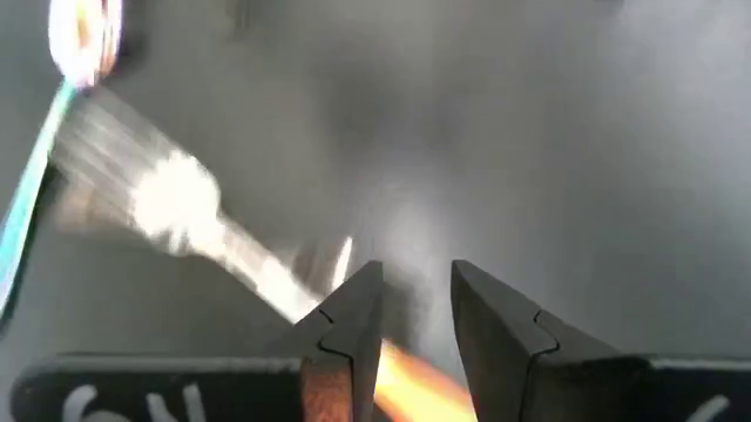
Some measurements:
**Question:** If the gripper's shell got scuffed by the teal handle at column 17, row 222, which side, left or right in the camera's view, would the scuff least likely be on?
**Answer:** Right.

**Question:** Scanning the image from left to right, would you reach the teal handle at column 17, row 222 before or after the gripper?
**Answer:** Before.

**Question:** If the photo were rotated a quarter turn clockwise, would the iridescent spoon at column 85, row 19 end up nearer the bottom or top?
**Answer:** Top.

